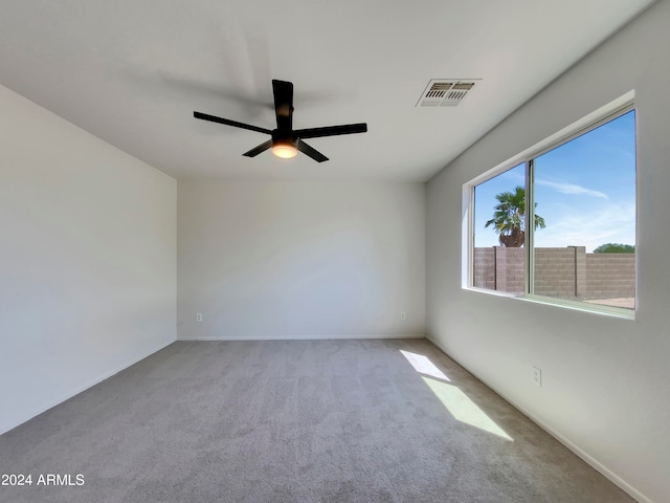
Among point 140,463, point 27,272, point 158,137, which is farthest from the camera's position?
point 158,137

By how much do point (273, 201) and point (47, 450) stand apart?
3290mm

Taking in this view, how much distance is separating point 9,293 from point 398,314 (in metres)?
4.11

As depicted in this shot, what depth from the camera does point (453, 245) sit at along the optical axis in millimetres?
3324

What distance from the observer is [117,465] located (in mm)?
1573

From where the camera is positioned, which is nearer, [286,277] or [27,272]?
[27,272]

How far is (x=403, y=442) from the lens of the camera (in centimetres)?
177

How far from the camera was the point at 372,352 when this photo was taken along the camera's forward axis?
3480 millimetres

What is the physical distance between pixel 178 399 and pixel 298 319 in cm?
195

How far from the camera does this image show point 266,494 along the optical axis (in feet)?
4.53

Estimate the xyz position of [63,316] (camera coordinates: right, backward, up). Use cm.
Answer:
(-237, -229, -57)

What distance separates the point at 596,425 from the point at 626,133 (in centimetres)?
169

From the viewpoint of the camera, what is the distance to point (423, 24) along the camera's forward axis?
1372mm

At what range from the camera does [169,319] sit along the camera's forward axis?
383 centimetres

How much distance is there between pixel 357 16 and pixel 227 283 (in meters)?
3.64

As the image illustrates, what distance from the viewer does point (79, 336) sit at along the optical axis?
244 cm

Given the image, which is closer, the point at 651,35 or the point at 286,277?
the point at 651,35

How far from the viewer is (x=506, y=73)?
1.71m

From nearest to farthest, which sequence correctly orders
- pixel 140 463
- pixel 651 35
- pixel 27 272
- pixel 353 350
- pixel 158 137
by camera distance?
pixel 651 35
pixel 140 463
pixel 27 272
pixel 158 137
pixel 353 350

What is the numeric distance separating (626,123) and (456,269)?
6.55 ft

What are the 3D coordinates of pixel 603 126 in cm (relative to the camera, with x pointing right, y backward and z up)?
(164, -161, 77)

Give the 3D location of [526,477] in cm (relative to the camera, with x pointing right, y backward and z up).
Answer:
(108, -149, -128)

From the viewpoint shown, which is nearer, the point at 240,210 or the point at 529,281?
the point at 529,281
